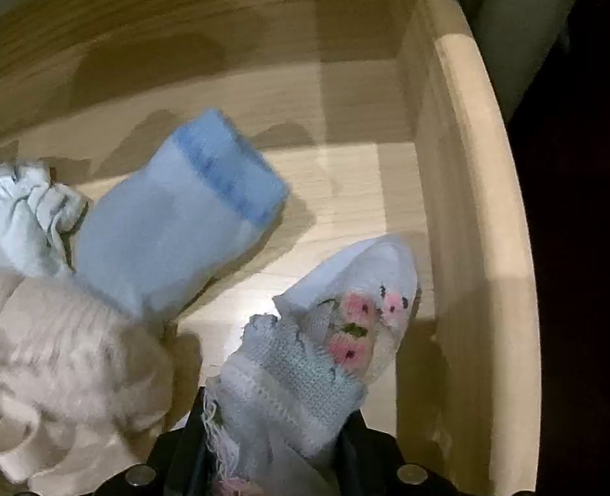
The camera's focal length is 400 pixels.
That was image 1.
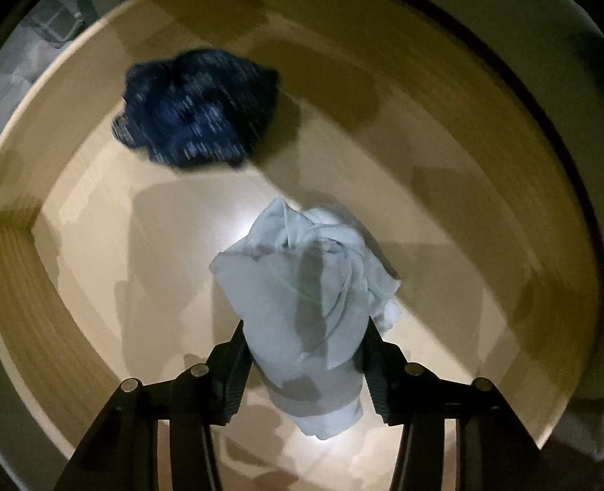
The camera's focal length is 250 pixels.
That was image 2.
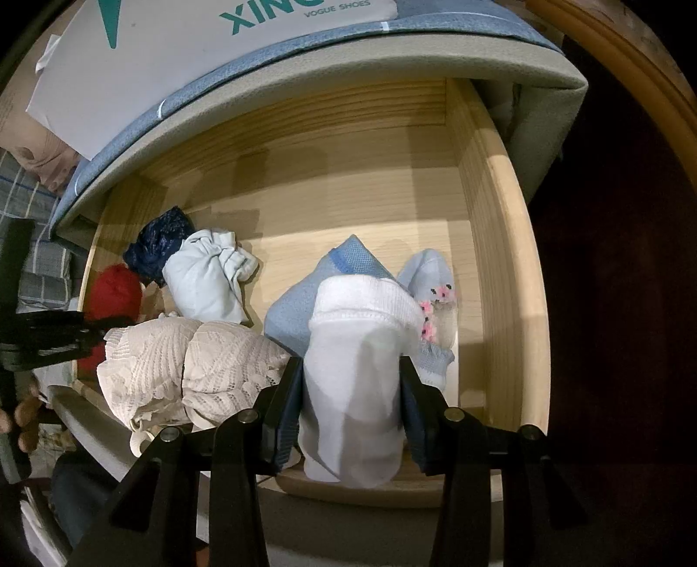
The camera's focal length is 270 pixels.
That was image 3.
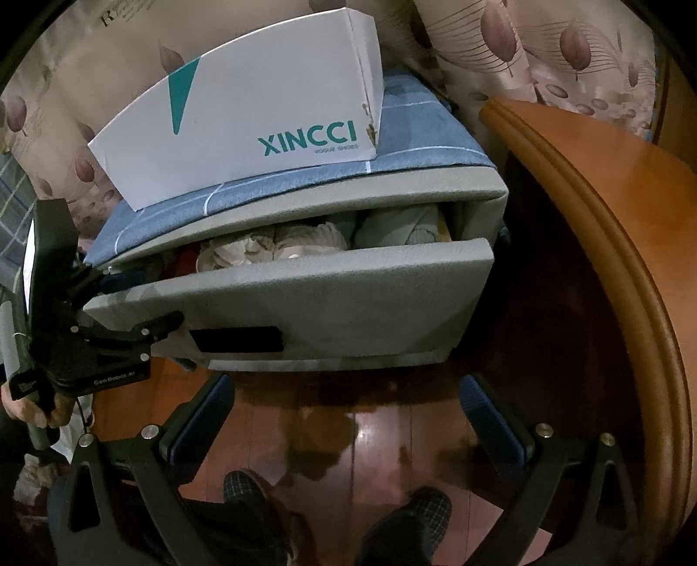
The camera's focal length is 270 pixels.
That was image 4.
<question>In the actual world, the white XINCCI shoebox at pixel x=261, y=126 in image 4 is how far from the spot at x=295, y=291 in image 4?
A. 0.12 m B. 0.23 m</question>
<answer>A.</answer>
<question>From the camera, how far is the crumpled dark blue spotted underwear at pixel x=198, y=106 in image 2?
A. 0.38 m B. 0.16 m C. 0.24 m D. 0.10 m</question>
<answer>D.</answer>
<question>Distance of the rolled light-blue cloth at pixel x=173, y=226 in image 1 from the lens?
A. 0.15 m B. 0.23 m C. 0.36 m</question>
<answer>A.</answer>
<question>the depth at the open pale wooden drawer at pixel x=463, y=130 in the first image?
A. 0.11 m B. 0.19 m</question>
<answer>A.</answer>
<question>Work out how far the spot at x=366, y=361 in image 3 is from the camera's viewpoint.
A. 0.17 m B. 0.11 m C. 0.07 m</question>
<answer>B.</answer>
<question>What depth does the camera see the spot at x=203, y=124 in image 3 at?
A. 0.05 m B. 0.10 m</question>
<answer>B.</answer>
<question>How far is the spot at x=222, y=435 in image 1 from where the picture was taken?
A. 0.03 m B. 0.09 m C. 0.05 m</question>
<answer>B.</answer>
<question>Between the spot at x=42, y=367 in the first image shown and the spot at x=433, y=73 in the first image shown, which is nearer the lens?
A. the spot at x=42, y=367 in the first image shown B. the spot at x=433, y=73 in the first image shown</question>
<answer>A.</answer>
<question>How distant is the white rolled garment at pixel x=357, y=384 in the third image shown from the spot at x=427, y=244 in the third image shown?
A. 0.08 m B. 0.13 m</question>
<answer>B.</answer>
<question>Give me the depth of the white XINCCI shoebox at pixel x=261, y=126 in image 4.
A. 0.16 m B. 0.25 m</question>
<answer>A.</answer>
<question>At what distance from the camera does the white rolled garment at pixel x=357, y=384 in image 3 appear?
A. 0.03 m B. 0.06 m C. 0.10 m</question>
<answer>C.</answer>
